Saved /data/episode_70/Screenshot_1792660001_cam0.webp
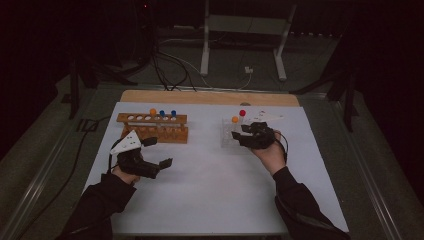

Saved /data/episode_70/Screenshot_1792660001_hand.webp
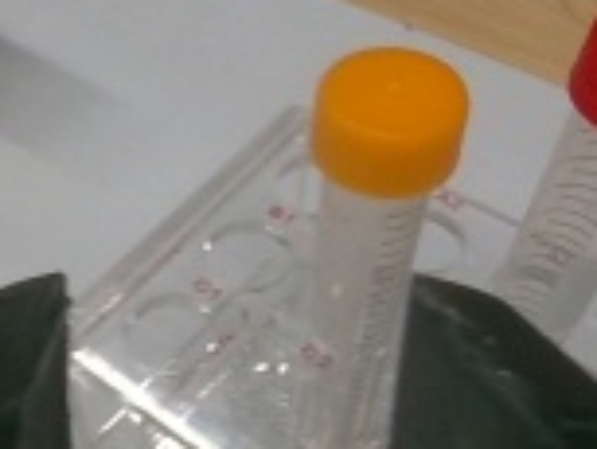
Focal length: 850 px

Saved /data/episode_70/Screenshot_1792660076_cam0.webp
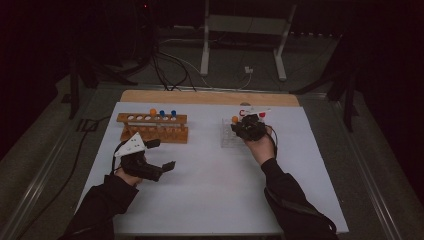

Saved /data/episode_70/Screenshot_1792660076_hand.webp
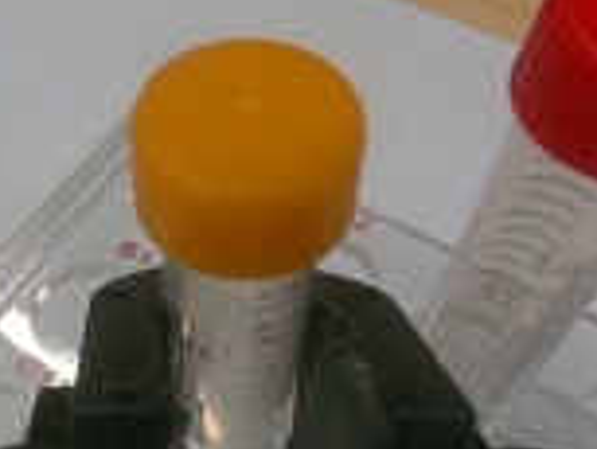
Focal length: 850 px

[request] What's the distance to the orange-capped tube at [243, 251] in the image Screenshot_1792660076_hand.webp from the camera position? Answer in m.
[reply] roughly 0.063 m
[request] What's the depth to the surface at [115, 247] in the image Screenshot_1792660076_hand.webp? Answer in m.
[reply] roughly 0.127 m
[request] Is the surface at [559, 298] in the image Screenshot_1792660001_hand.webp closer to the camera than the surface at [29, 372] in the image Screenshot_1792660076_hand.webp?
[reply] no
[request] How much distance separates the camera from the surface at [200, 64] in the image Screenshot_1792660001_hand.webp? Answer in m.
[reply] roughly 0.319 m
